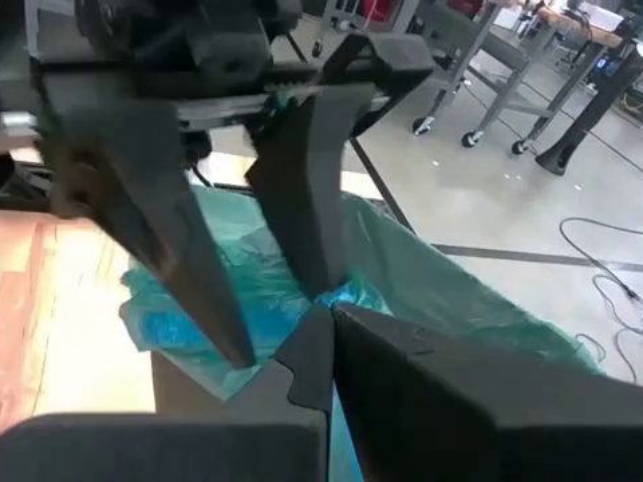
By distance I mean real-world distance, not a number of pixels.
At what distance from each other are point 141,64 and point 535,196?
11.122 ft

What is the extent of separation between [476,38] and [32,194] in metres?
3.20

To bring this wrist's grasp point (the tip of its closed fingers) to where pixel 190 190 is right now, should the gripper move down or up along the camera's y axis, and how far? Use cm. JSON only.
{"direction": "up", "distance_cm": 3.4}

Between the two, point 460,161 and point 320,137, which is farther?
point 460,161

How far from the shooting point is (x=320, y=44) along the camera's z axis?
146.06 inches

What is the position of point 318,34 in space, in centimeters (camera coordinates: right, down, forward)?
(-3.9, -187.8, 394.5)

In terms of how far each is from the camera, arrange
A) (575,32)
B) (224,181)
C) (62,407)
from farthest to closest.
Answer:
(575,32)
(224,181)
(62,407)

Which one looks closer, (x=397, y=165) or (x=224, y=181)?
(x=224, y=181)

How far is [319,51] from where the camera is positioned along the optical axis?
367.3cm

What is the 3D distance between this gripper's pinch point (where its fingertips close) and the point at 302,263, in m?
0.05

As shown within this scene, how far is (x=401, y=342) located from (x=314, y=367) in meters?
0.01

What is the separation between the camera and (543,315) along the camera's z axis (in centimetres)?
213.0

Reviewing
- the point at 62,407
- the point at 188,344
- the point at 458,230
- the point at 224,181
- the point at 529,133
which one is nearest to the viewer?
the point at 188,344

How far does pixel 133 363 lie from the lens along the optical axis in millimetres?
402

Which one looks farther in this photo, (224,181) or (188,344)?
(224,181)

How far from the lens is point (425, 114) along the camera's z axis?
134.54 inches

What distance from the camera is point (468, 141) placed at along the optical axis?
3380 millimetres

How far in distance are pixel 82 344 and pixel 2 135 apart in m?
0.34

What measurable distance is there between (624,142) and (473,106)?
183.4 centimetres

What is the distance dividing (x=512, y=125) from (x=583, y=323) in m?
2.32

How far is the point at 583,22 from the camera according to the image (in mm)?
2978

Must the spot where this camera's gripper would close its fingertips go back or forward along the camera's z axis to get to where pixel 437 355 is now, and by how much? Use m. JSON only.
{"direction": "back", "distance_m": 0.047}

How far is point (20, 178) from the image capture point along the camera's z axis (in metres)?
0.46

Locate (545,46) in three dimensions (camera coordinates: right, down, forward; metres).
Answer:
(1.482, -1.295, 2.997)

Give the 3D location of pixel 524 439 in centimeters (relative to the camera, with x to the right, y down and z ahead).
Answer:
(1.6, 1.6, 3.6)

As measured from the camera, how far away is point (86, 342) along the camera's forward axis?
399 mm

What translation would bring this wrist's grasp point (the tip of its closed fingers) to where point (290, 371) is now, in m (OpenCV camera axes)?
(-0.007, 0.002, -0.040)
